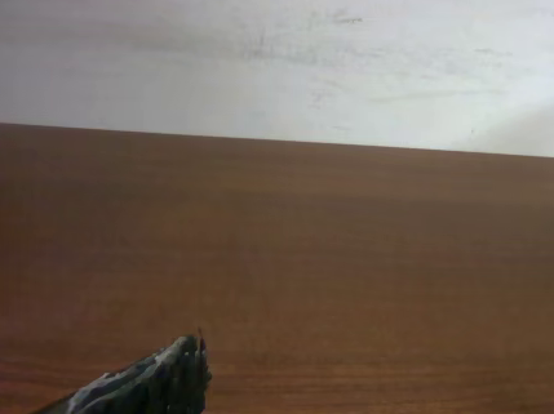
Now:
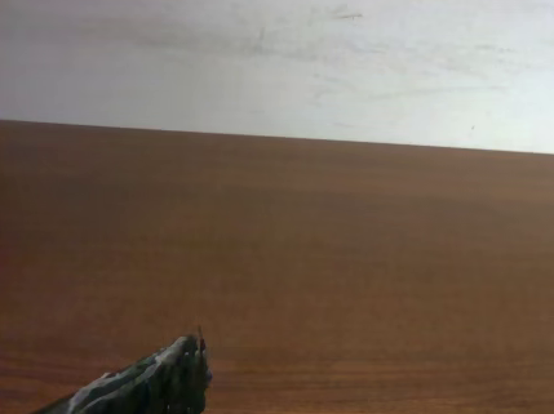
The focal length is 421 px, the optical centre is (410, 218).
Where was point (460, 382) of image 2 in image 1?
[459, 386]
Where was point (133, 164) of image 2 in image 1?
[133, 167]
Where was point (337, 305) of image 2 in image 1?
[337, 308]
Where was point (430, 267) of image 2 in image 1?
[430, 271]
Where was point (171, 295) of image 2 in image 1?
[171, 299]
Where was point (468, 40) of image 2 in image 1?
[467, 44]
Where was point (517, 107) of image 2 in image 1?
[516, 111]
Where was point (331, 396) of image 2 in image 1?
[331, 400]
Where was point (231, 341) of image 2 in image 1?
[231, 344]
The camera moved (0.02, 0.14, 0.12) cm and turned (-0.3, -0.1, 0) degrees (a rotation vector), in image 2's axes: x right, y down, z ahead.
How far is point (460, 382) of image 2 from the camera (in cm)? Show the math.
In image 1: (459, 386)
Lens distortion: small
Corrected for the turn = (459, 386) rotated by (0.3, 0.1, 0) degrees = (460, 383)
Disparity in y = 383 - 382 = 1 px, too small to triangulate
Depth ≈ 28.8 cm
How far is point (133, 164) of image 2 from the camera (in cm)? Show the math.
In image 1: (133, 167)
Lens distortion: small
Corrected for the turn = (133, 167) rotated by (0.3, 0.1, 0) degrees = (134, 165)
Disparity in x = 134 - 133 = 1 px, too small to triangulate
Depth ≈ 50.1 cm
